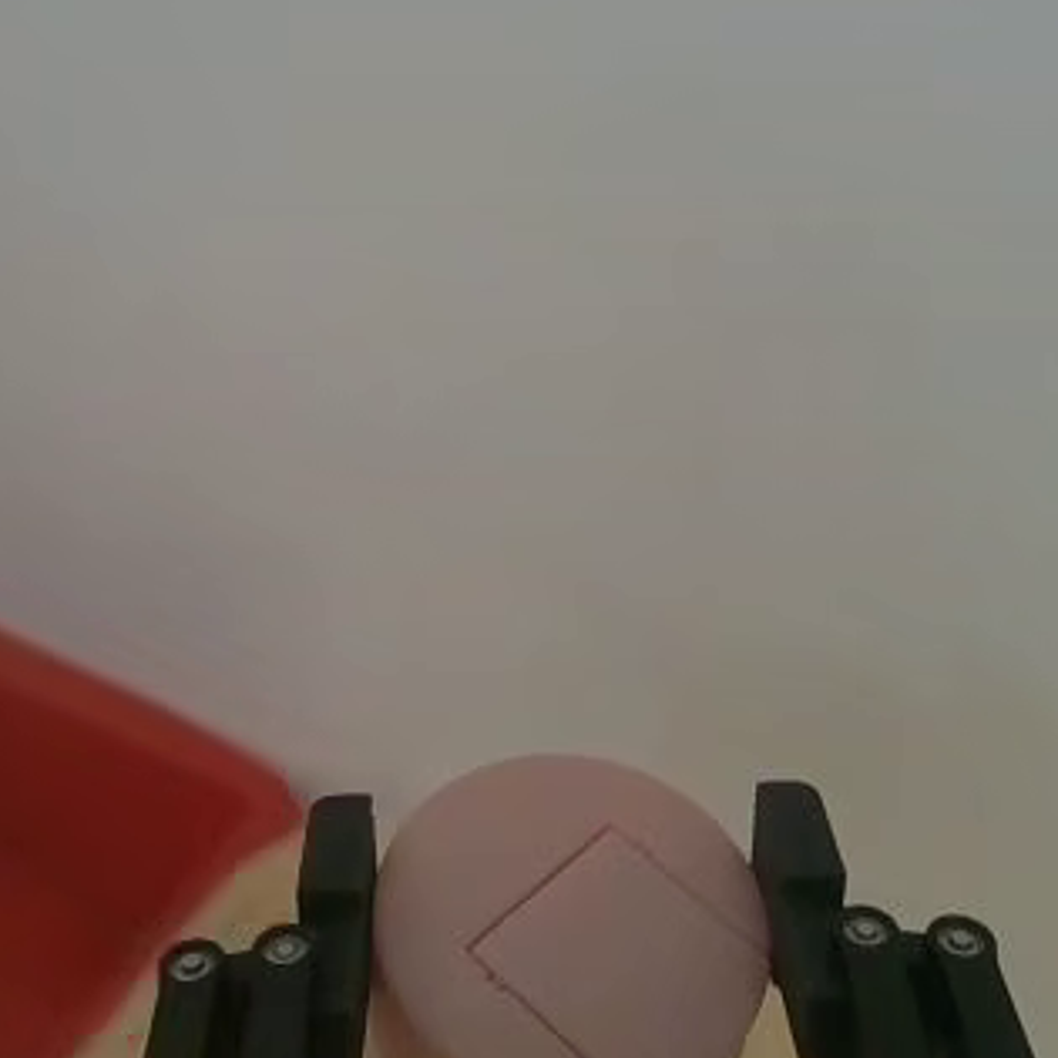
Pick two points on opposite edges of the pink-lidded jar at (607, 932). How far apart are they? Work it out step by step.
Actual size ≈ 4.4 cm
Edge pixels: (378, 946), (764, 923)
Size in the image = √((764 − 378)² + (946 − 923)²) = 387 px
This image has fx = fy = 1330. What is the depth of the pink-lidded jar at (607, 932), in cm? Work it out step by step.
Distance = focal length × actual size ÷ size in the image = 1330 × 4.4 ÷ 387 = 15.1 cm
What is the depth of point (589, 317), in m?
0.259
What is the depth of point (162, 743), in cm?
31.5
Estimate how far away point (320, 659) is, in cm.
32.1
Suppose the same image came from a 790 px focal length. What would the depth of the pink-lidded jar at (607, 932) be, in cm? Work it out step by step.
Distance = focal length × actual size ÷ size in the image = 790 × 4.4 ÷ 387 = 9.0 cm
